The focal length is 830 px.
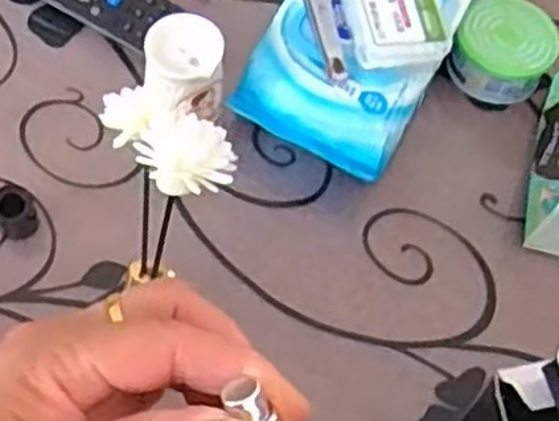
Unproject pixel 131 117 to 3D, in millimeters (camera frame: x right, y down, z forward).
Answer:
(-68, -43, 378)

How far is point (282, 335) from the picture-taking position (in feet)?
1.60

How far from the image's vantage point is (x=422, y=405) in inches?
18.77

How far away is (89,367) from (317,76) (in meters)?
0.31

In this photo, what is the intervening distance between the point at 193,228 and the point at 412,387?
6.26 inches

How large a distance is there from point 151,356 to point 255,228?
28.5 centimetres

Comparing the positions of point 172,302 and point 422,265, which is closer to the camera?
point 172,302

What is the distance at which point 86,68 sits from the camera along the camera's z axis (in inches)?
22.05

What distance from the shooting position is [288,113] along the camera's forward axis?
50.7cm

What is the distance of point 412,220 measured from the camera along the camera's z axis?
530 mm

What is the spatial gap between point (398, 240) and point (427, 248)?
1.8cm

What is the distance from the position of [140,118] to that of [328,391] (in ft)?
0.65

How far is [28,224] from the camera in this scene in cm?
49.6

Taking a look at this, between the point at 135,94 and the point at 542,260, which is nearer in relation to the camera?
the point at 135,94

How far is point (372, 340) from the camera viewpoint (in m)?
0.49

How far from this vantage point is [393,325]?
0.50 m

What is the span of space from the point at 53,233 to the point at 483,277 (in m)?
0.26

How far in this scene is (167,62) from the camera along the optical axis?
475 millimetres

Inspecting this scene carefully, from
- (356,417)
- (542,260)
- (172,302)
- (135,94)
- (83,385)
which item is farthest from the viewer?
(542,260)

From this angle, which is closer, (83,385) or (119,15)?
(83,385)

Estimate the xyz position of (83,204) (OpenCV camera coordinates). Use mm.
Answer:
(-122, -4, 515)

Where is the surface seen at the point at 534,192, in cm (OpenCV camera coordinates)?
(15.5, -1.1, 51.3)

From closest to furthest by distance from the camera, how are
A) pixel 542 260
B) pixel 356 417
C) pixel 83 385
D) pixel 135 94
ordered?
1. pixel 83 385
2. pixel 135 94
3. pixel 356 417
4. pixel 542 260
